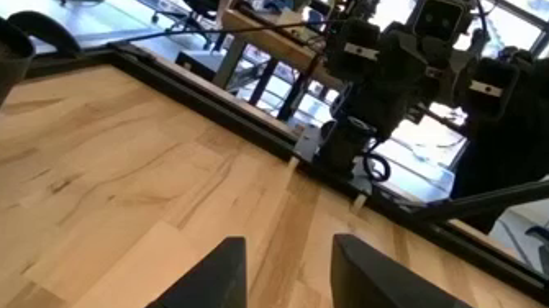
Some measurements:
- Pixel [166, 220] — depth?
- 46.5 centimetres
- How long would a straight line from pixel [369, 135] to pixel [290, 235] be?
- 24.4 centimetres
- What's the distance to pixel [166, 69] from the camera position?
- 81.8 centimetres
